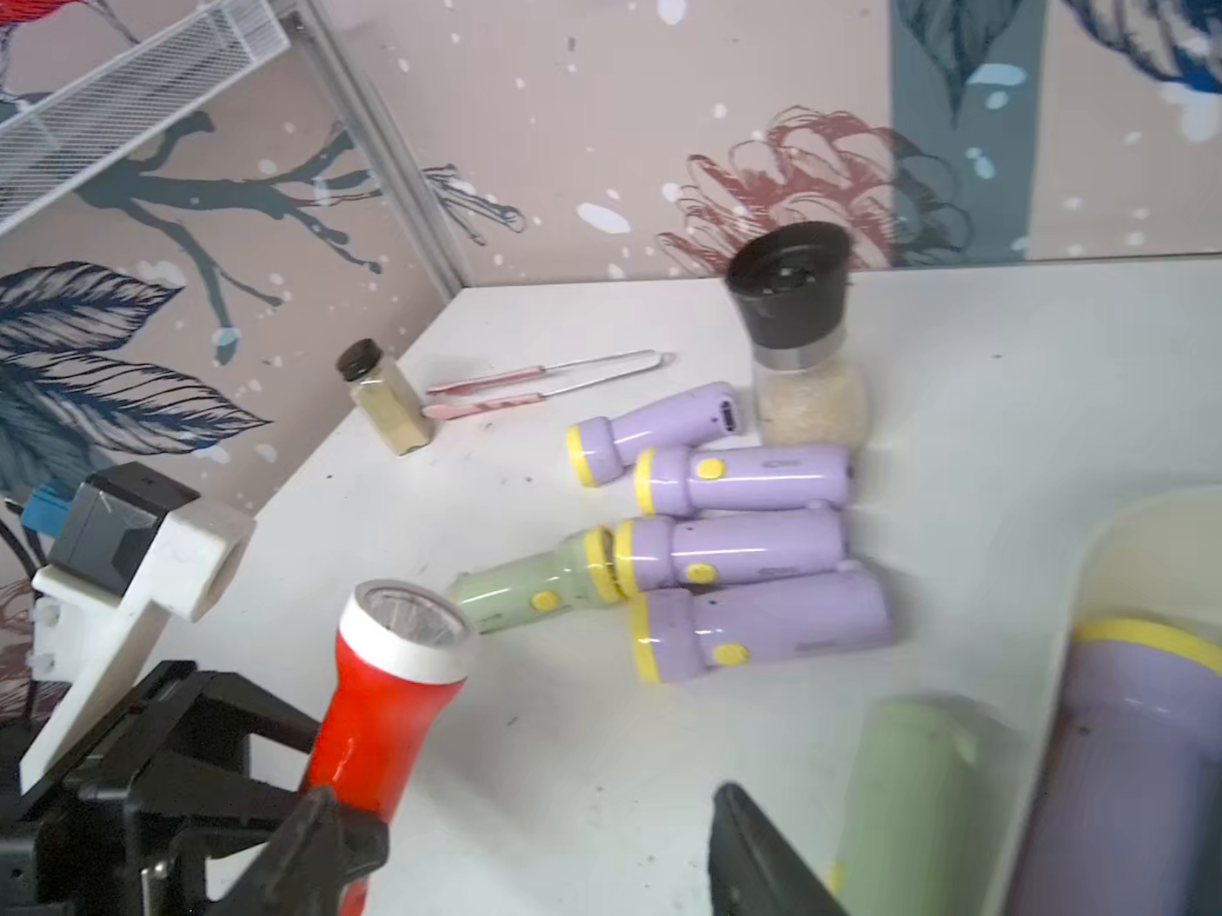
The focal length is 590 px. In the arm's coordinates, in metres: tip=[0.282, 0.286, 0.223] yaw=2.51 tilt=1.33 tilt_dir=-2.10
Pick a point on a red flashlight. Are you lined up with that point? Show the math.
Red flashlight: at (405, 647)
Where the gripper would land if it went straight down: below the picture
Error right in the picture ≈ -0.059 m
Error up in the picture ≈ 0.069 m
Picture right, in the arm's axes = (cos(yaw), sin(yaw)) = (cos(2.51), sin(2.51)) = (-0.807, 0.590)
Picture up, in the arm's axes = (-sin(yaw), cos(yaw)) = (-0.590, -0.807)
Move = error right × picture right + error up × picture up = -0.059 × (-0.807, 0.590) + 0.069 × (-0.590, -0.807) = (0.007, -0.090) m
Target = tip + move = (0.282, 0.286) + (0.007, -0.090) = (0.289, 0.196) m
Length of the move = √(0.007² + (-0.090)²) = 0.090 m
Lined up (within 0.02 m)? 0.090 ≥ 0.02, so no
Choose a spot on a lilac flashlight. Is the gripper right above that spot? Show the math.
Lilac flashlight: at (689, 418)
Where the gripper would land if it went straight down: below the picture
Error right in the picture ≈ 0.048 m
Error up in the picture ≈ 0.295 m
Picture right, in the arm's axes = (cos(yaw), sin(yaw)) = (cos(2.51), sin(2.51)) = (-0.807, 0.590)
Picture up, in the arm's axes = (-sin(yaw), cos(yaw)) = (-0.590, -0.807)
Move = error right × picture right + error up × picture up = 0.048 × (-0.807, 0.590) + 0.295 × (-0.590, -0.807) = (-0.213, -0.210) m
Target = tip + move = (0.282, 0.286) + (-0.213, -0.210) = (0.069, 0.076) m
Length of the move = √((-0.213)² + (-0.210)²) = 0.299 m
Lined up (within 0.02 m)? 0.299 ≥ 0.02, so no
